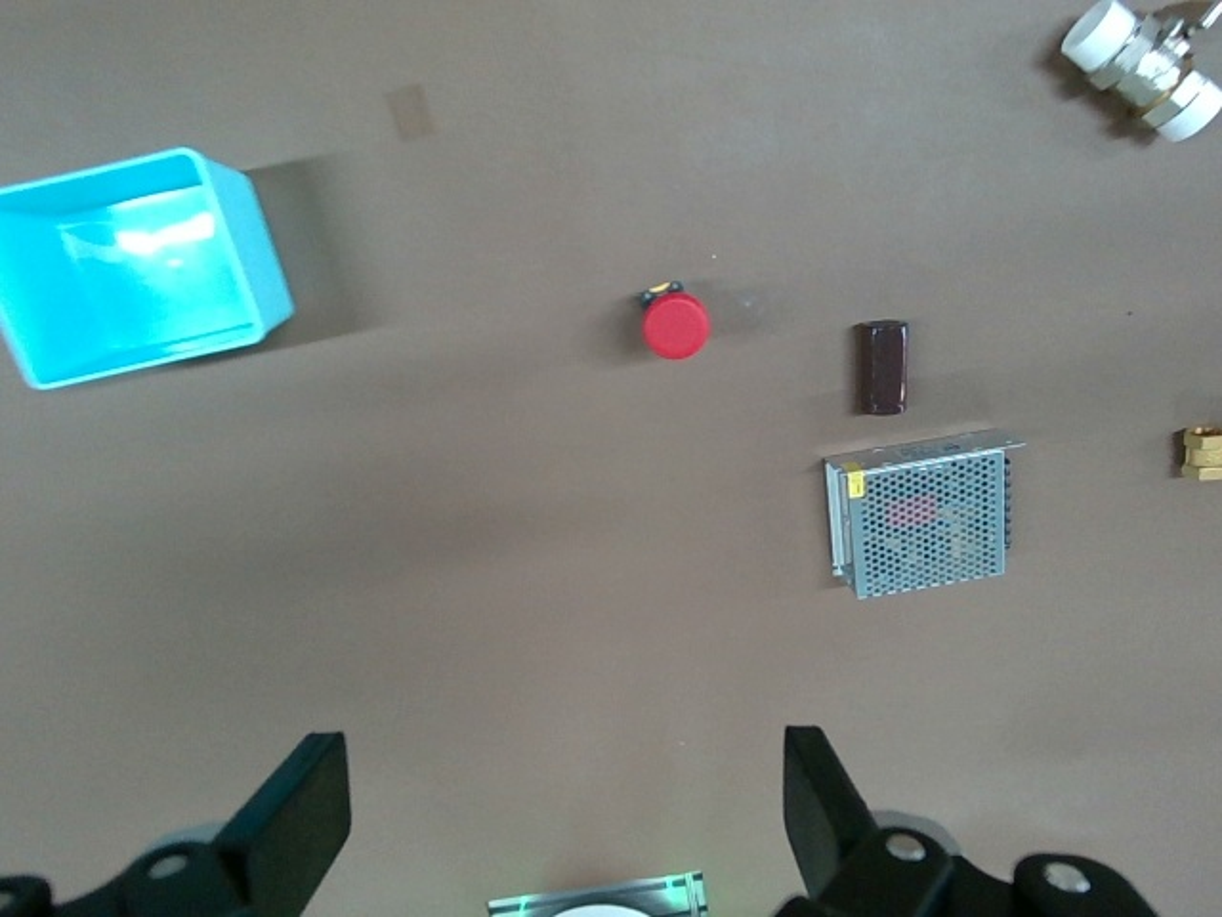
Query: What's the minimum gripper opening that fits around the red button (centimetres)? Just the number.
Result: 4.1
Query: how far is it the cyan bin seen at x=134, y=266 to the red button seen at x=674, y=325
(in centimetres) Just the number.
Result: 36.1
